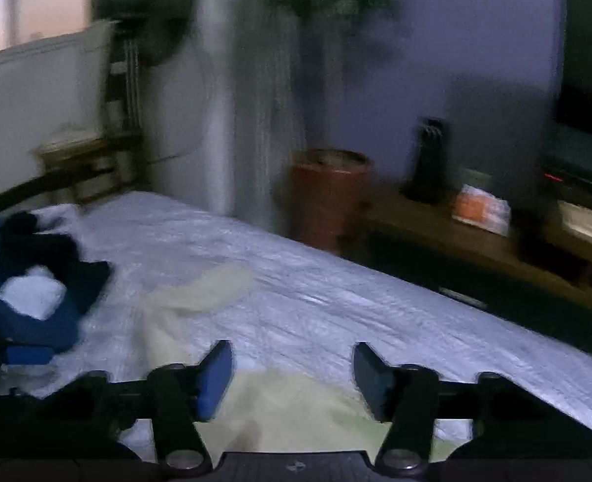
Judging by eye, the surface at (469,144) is 42.2 inches from the camera.
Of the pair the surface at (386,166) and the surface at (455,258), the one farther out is the surface at (386,166).
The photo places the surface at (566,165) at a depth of 28.2 inches.
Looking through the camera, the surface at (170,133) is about 47.7 inches away.
